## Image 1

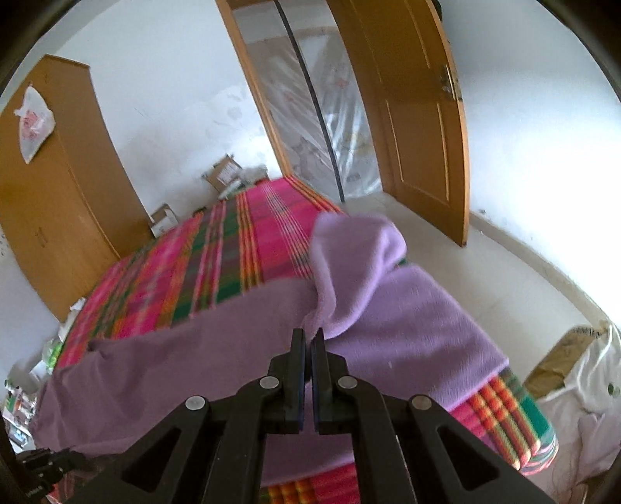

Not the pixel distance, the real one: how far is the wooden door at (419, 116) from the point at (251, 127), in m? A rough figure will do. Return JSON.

{"value_m": 1.00}

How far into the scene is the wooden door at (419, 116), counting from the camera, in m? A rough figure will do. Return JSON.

{"value_m": 1.02}

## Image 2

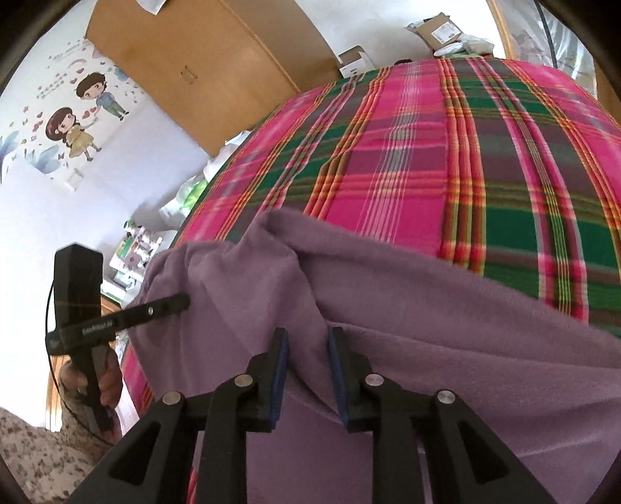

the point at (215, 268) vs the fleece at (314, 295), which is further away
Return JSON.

{"value": "point at (215, 268)"}

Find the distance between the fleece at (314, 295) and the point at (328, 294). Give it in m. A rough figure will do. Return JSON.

{"value_m": 0.01}

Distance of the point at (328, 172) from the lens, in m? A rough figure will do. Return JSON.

{"value_m": 0.23}

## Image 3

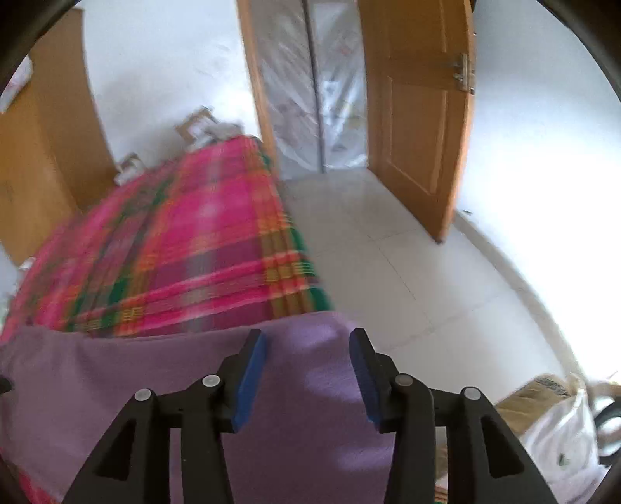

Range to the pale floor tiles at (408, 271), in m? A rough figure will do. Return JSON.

{"value_m": 1.07}

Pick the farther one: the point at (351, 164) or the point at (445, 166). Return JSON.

{"value": "point at (351, 164)"}

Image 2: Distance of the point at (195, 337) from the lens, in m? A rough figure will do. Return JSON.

{"value_m": 0.20}

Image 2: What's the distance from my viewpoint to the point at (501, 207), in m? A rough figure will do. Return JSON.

{"value_m": 0.12}

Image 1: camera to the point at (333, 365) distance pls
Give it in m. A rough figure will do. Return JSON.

{"value_m": 0.09}

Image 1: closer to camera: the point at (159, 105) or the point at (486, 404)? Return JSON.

{"value": "point at (486, 404)"}

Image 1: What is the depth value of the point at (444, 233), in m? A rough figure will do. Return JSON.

{"value_m": 1.33}

